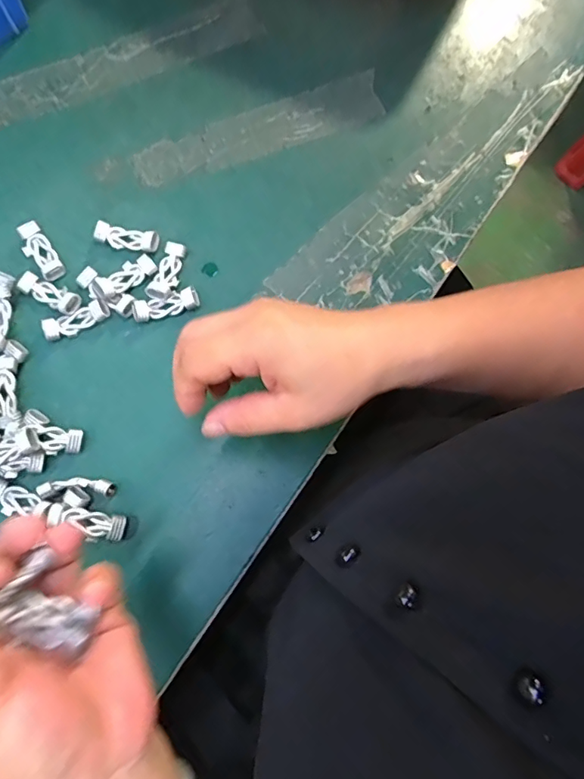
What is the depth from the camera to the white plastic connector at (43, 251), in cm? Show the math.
Edge pixels: (21, 225), (59, 279)
Real span across the line of sight ≈ 4.7 cm
Span in the image = √((59 - 21)² + (279 - 225)²) = 66 px
Focal length ≈ 500 px
Depth = focal length · real span / span in the image = 500 · 4.7 / 66 = 35.6 cm
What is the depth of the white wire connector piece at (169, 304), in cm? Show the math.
Edge pixels: (131, 314), (198, 297)
Real span across the line of sight ≈ 4.8 cm
Span in the image = √((198 - 131)² + (314 - 297)²) = 69 px
Depth = focal length · real span / span in the image = 500 · 4.8 / 69 = 34.8 cm
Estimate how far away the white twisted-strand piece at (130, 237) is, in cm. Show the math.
Edge pixels: (93, 232), (159, 245)
Real span across the line of sight ≈ 4.8 cm
Span in the image = √((159 - 93)² + (245 - 232)²) = 67 px
Depth = focal length · real span / span in the image = 500 · 4.8 / 67 = 35.8 cm
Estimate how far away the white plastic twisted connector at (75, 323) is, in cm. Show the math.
Edge pixels: (44, 335), (109, 308)
Real span across the line of sight ≈ 4.9 cm
Span in the image = √((109 - 44)² + (335 - 308)²) = 70 px
Depth = focal length · real span / span in the image = 500 · 4.9 / 70 = 35.0 cm
